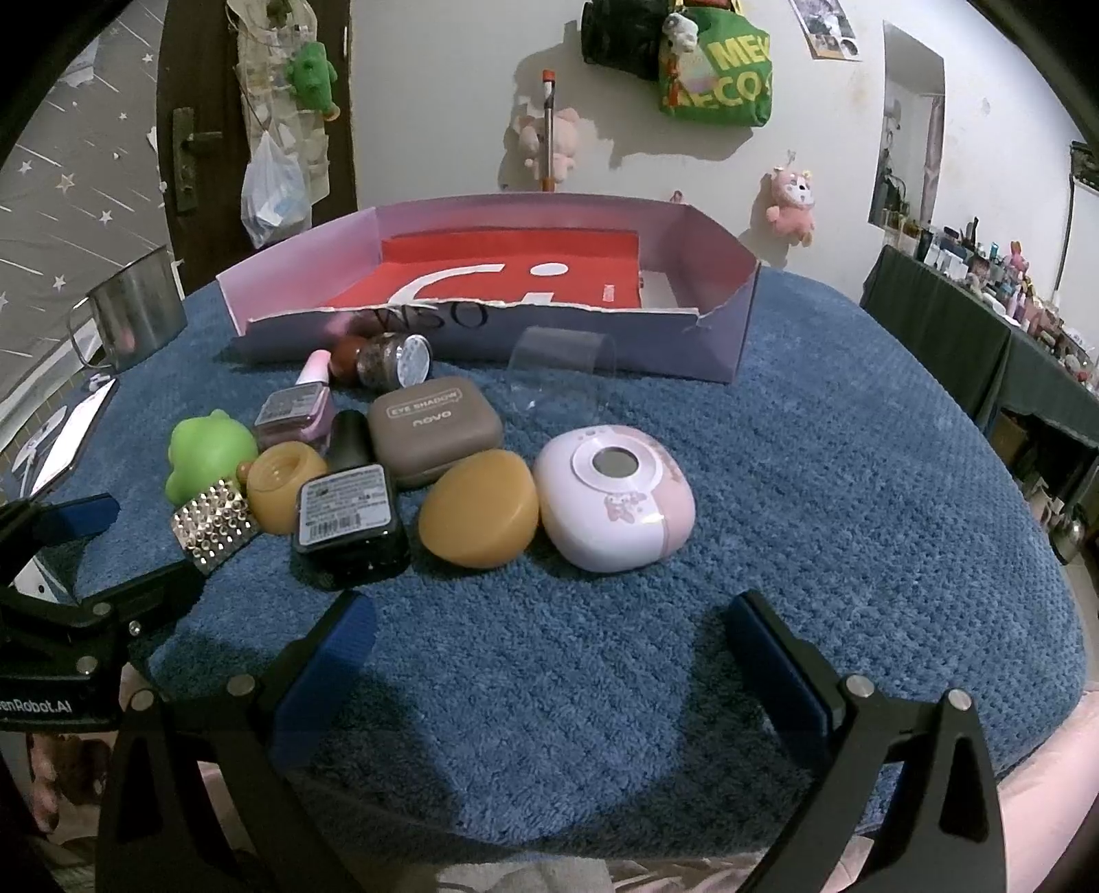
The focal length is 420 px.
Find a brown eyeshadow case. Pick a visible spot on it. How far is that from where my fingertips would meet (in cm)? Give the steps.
Where the fingertips would meet: pixel (553, 593), depth ~ 12.9 cm
Brown eyeshadow case: pixel (437, 423), depth ~ 14.8 cm
Ahead = object depth - fingertip depth = 14.8 - 12.9 = 1.9 cm
Right of the fingertips ~ -4.2 cm
Down from the fingertips ~ -5.6 cm
Total distance = sqrt(ahead**2 + right**2 + down**2) = sqrt(1.9**2 + (-4.2)**2 + (-5.6)**2) = 7.3 cm
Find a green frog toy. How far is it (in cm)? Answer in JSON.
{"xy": [207, 448], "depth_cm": 12.3}
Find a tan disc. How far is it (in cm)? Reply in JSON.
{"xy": [479, 516], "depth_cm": 11.3}
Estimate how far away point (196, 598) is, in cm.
10.6
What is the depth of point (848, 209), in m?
0.914
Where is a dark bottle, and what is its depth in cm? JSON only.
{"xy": [349, 534], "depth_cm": 10.8}
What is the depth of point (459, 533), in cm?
11.2
